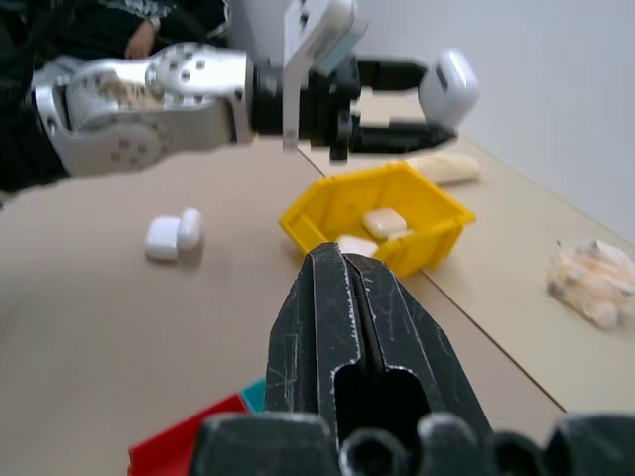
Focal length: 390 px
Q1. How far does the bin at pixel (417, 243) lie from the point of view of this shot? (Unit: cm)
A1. 36.4

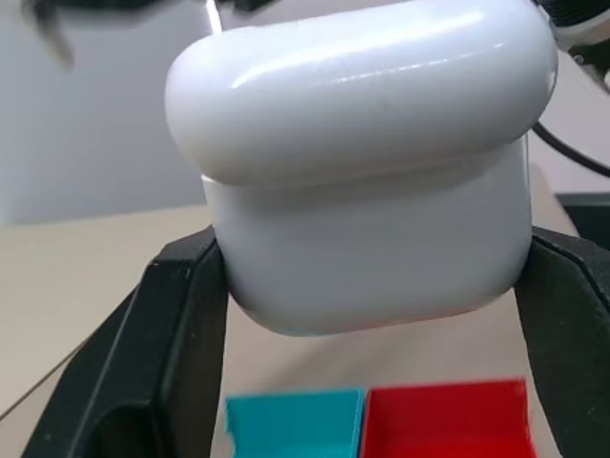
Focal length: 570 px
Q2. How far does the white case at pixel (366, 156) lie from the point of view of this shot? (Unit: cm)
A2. 7.3

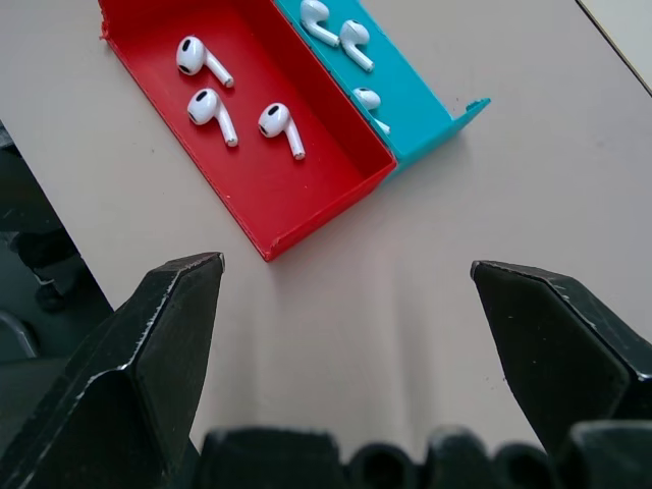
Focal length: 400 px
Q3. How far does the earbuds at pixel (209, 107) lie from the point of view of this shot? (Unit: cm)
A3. 19.3

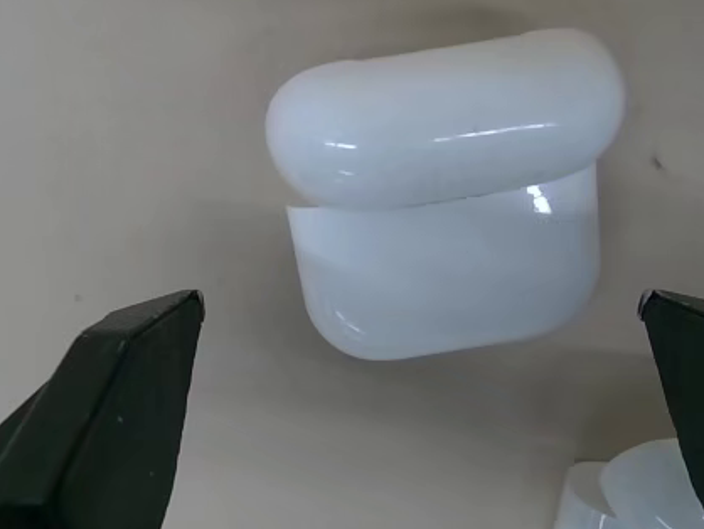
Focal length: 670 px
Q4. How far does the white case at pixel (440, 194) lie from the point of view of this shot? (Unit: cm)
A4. 9.0

